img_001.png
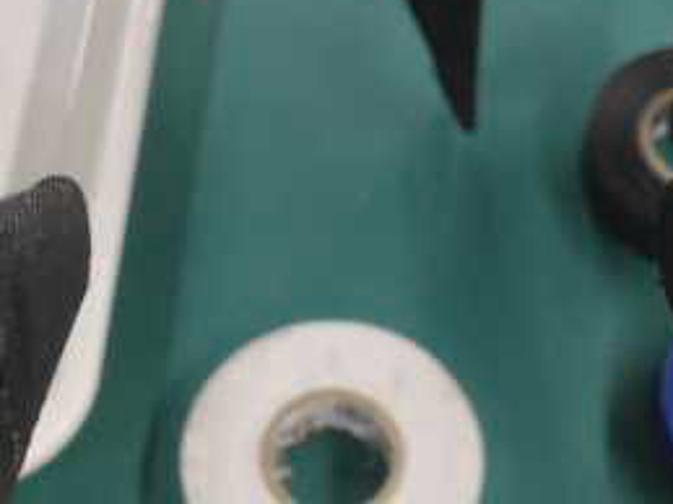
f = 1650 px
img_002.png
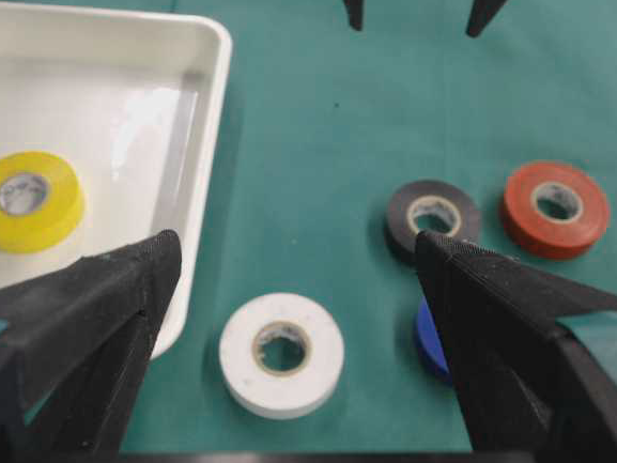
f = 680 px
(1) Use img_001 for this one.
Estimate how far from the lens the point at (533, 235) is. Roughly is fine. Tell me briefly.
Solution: Depth: 472 mm.
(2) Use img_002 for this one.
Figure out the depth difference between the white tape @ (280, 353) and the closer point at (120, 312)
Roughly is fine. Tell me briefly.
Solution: Roughly 303 mm.
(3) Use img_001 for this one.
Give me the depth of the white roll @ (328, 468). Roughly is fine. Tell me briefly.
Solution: Somewhere near 431 mm.
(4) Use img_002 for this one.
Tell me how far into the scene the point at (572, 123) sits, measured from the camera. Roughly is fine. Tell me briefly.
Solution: 553 mm, roughly.
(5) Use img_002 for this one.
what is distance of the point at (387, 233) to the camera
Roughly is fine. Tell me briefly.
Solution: The camera is 485 mm from the point at (387, 233).
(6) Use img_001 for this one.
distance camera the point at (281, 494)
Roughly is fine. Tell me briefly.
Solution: Its depth is about 416 mm.
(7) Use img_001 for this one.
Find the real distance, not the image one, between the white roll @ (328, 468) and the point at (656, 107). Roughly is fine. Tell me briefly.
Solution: roughly 142 mm
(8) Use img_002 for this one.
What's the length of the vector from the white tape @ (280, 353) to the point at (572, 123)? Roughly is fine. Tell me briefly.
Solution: I get 309 mm.
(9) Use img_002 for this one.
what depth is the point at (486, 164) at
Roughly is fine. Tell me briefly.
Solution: About 526 mm.
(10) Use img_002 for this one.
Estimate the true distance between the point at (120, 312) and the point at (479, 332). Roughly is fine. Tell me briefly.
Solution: I'd say 66 mm.
